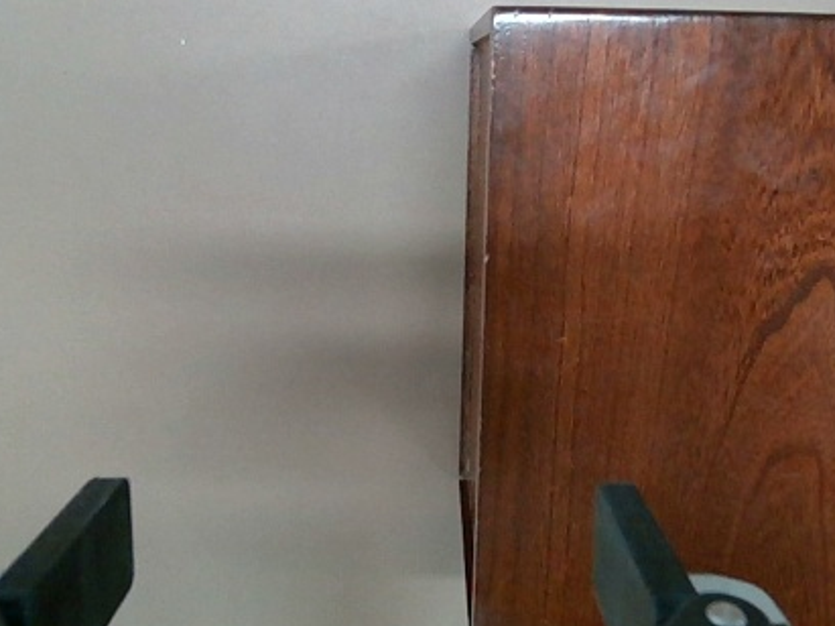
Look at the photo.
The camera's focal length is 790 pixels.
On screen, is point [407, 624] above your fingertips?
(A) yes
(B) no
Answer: B
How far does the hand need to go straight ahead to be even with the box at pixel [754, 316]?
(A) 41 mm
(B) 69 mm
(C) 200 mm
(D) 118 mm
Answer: C
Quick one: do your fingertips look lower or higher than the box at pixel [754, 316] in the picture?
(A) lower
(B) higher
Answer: A
